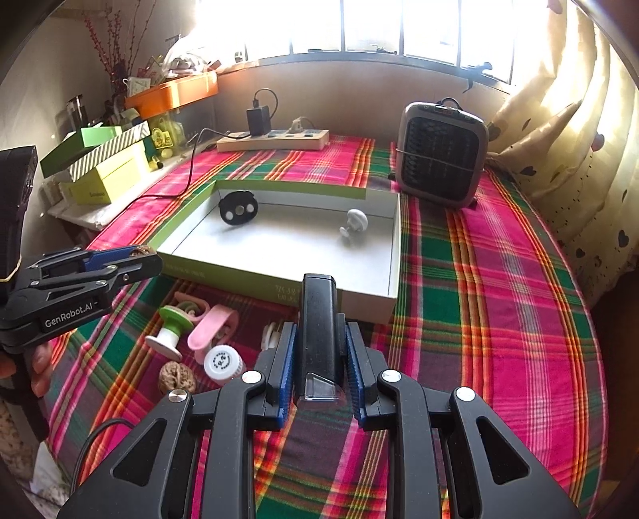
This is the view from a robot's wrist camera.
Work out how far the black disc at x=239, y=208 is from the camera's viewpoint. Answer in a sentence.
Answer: Along the camera's viewing axis, the black disc at x=239, y=208 is 26.9 centimetres out.
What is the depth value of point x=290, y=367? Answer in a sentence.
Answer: Point x=290, y=367 is at a depth of 9.4 centimetres.
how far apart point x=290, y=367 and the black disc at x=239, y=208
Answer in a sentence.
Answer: The vector from point x=290, y=367 to the black disc at x=239, y=208 has a length of 22.2 centimetres.
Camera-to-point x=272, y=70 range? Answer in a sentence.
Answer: Judging by eye, point x=272, y=70 is 49.4 centimetres from the camera.
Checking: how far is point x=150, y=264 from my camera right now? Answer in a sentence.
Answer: The camera sees point x=150, y=264 at a depth of 15.9 centimetres.
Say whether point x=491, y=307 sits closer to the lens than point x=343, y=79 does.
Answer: yes
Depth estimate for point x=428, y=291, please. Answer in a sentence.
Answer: From where the picture was taken, point x=428, y=291 is about 20.7 centimetres away.
